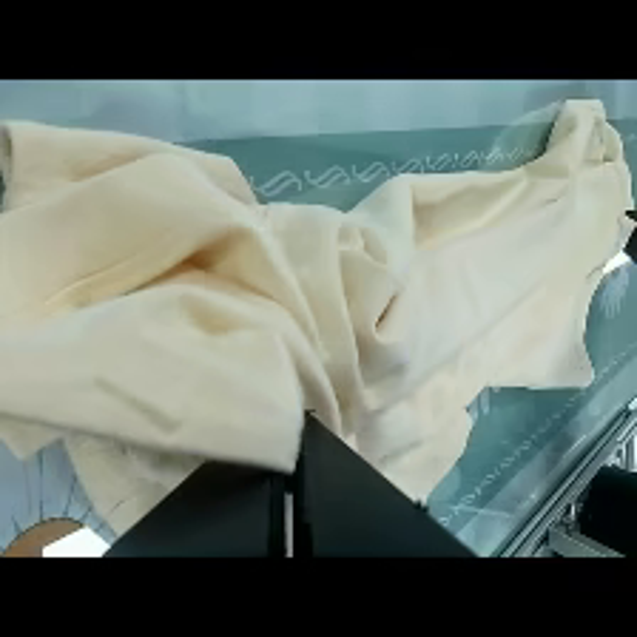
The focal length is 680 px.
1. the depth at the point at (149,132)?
23.2 cm.
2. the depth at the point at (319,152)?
30.3 cm.
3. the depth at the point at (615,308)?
64.8 cm.
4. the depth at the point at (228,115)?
25.9 cm.
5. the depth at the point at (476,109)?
41.0 cm.
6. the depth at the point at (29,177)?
19.3 cm.
